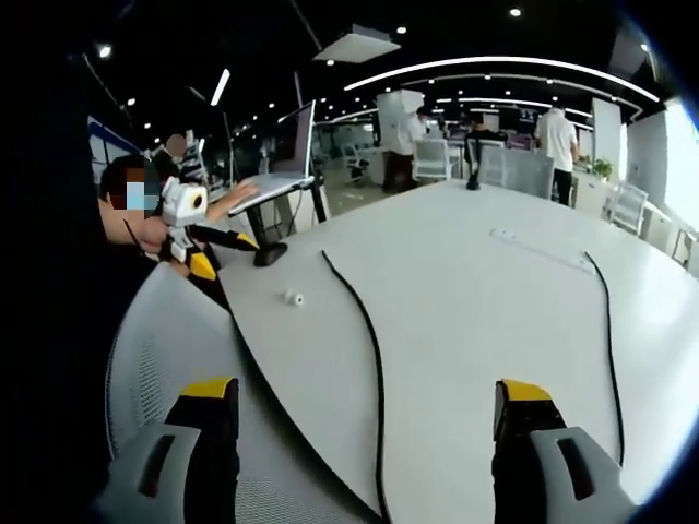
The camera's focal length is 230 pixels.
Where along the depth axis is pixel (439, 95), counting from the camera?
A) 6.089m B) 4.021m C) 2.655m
B)

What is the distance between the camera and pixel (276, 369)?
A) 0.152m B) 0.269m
B)

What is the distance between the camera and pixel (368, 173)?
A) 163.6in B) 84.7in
A)

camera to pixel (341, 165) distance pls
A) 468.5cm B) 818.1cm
A)

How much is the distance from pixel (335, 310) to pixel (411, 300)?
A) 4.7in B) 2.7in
A)

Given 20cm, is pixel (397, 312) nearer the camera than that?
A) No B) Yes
A)

